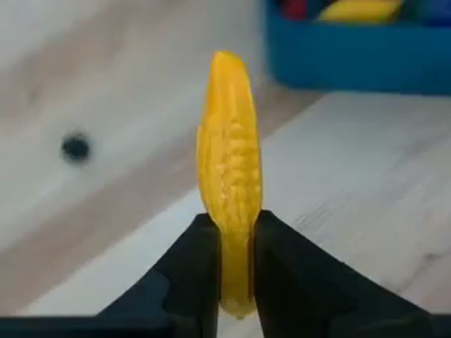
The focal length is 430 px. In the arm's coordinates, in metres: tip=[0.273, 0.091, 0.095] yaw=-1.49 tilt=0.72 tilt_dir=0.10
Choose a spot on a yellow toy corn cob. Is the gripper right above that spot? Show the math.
Yellow toy corn cob: at (230, 170)
Spot straight below the gripper: (232, 231)
Gap right in the image: about -0.001 m
Gap up in the image: about 0.012 m
Image right, in the arm's axes = (cos(yaw), sin(yaw)) = (cos(-1.49), sin(-1.49)) = (0.081, -0.997)
Image up, in the arm's axes = (-sin(yaw), cos(yaw)) = (0.997, 0.081)
Move = gap right * image right + gap up * image up = -0.001 * (0.081, -0.997) + 0.012 * (0.997, 0.081) = (0.012, 0.002) m
New position = tip + move = (0.273, 0.091) + (0.012, 0.002) = (0.285, 0.093) m
Length of the move = sqrt(0.012^2 + 0.002^2) = 0.012 m
Lined up (within 0.02 m)? 0.012 < 0.02, so yes
